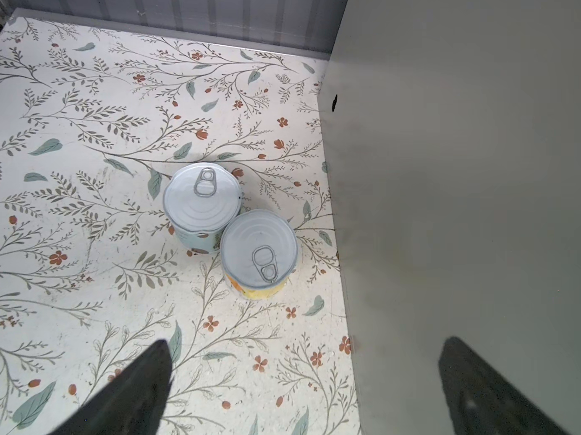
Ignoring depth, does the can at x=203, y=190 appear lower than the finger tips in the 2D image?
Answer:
no
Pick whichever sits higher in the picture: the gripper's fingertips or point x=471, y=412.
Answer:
the gripper's fingertips
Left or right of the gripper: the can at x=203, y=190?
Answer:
left
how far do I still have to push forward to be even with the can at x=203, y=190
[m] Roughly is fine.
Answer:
0.20 m
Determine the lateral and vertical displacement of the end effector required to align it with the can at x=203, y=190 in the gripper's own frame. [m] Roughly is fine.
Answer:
left 0.10 m, down 0.04 m
